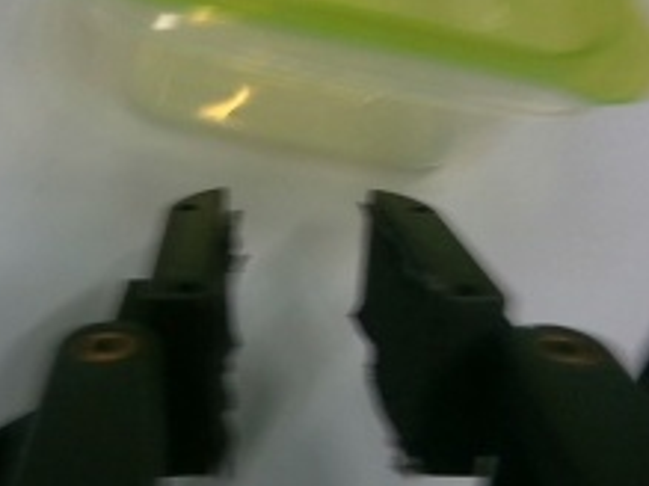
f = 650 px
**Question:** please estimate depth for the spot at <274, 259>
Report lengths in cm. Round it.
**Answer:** About 14 centimetres.

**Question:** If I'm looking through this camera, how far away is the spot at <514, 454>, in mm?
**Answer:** About 71 millimetres.

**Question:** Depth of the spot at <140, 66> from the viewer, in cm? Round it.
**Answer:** About 15 centimetres.

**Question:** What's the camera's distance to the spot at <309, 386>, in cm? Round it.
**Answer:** About 13 centimetres.

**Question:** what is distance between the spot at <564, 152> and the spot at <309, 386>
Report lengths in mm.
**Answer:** About 95 millimetres.

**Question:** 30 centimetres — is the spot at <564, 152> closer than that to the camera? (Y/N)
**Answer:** Y.

